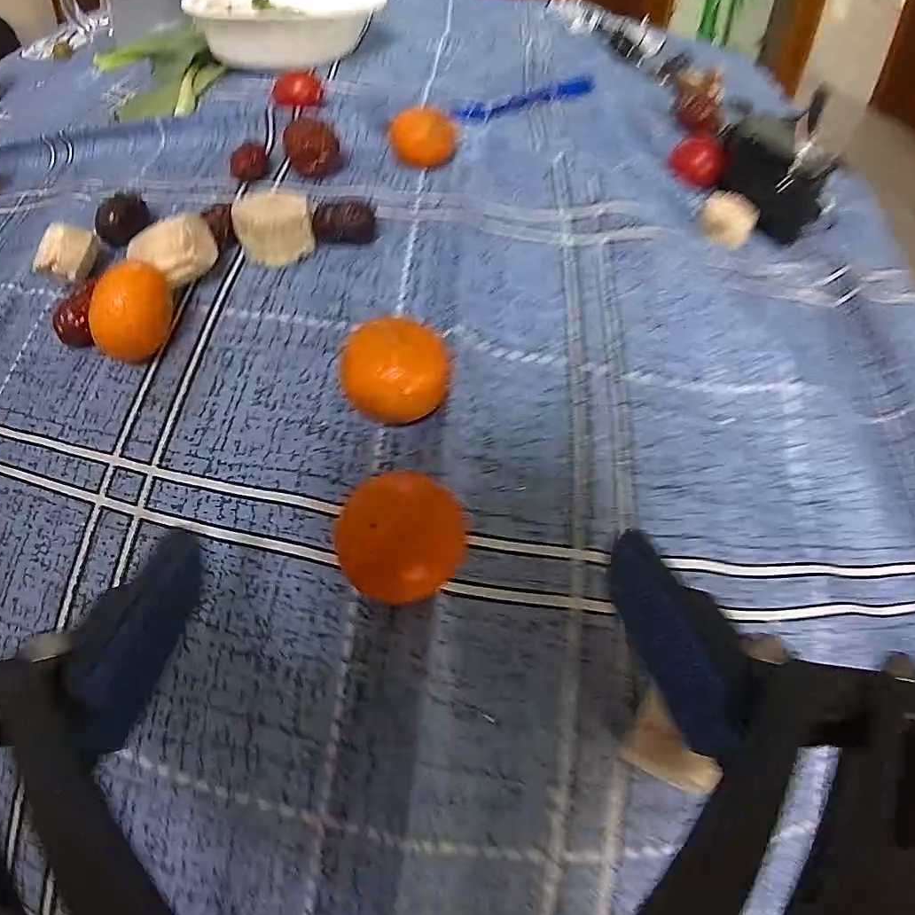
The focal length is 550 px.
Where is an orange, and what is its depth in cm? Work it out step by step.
Pixel: (400, 535)
Edges: (363, 592), (436, 482)
Size in the image = √((436 − 363)² + (592 − 482)²) = 132 px
Actual size ≈ 3.2 cm
Distance from the camera = focal length × actual size / size in the image = 550 × 3.2 / 132 = 13.3 cm
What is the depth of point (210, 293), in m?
0.207
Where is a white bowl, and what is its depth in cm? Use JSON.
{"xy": [311, 22], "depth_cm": 29.4}
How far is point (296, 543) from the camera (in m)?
0.146
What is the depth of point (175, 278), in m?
0.194
